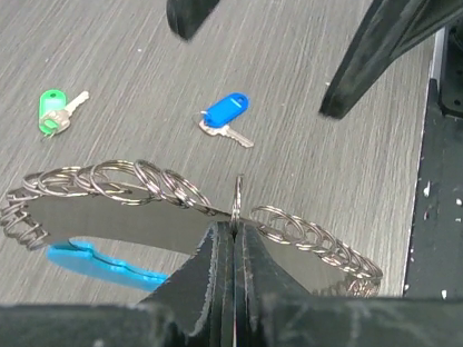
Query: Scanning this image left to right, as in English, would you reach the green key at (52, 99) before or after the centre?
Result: Before
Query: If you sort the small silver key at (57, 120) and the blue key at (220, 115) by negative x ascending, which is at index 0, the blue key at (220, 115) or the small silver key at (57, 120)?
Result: The blue key
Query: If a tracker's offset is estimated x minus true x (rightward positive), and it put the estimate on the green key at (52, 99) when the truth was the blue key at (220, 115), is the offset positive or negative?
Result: Negative
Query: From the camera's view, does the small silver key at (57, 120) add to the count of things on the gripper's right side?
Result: No
